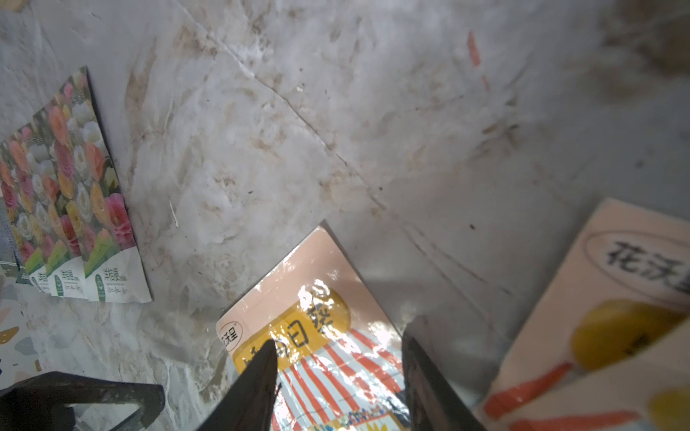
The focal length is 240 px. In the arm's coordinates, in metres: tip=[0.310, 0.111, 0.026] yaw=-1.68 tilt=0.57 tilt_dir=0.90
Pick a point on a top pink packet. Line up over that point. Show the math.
Top pink packet: pixel (328, 336)
Going straight down, the gripper lands at: (355, 332)
Gap right in the image ≈ -0.014 m
Gap up in the image ≈ -0.007 m
Image right, in the arm's axes = (cos(yaw), sin(yaw)) = (cos(-1.68), sin(-1.68)) = (-0.109, -0.994)
Image up, in the arm's axes = (-sin(yaw), cos(yaw)) = (0.994, -0.109)
Move = gap right × image right + gap up × image up = -0.014 × (-0.109, -0.994) + (-0.007) × (0.994, -0.109) = (-0.005, 0.015) m
Target = tip + move = (0.310, 0.111) + (-0.005, 0.015) = (0.305, 0.126) m
Distance to move = √((-0.005)² + 0.015²) = 0.016 m
Lined up to begin with (within 0.02 m)? 0.016 < 0.02, so yes
